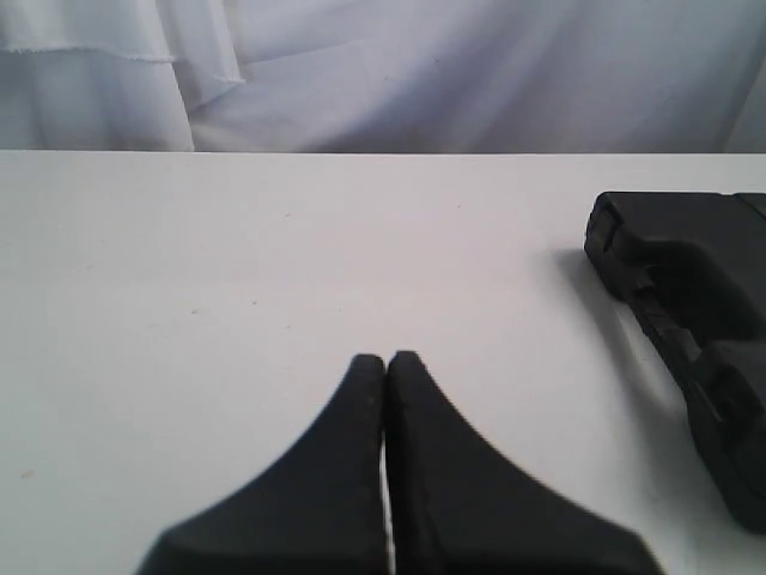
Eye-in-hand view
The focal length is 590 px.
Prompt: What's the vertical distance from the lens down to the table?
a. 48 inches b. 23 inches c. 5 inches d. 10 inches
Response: d.

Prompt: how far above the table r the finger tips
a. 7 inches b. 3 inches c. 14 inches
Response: a.

